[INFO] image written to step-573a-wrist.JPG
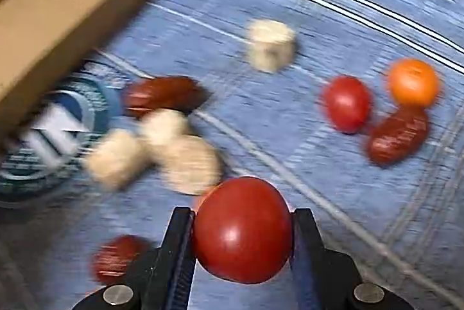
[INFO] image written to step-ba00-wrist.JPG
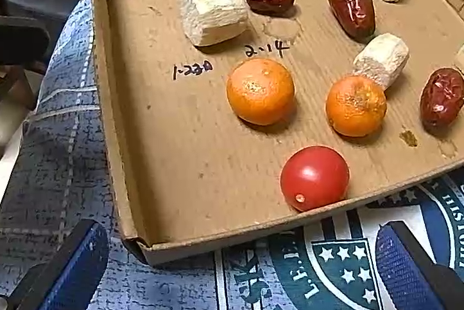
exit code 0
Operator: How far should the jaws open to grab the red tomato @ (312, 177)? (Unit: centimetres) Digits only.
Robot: 3.1
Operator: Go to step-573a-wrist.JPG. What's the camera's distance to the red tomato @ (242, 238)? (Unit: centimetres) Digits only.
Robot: 10.4
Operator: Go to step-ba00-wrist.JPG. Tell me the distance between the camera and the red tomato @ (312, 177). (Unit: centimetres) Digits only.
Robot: 16.5
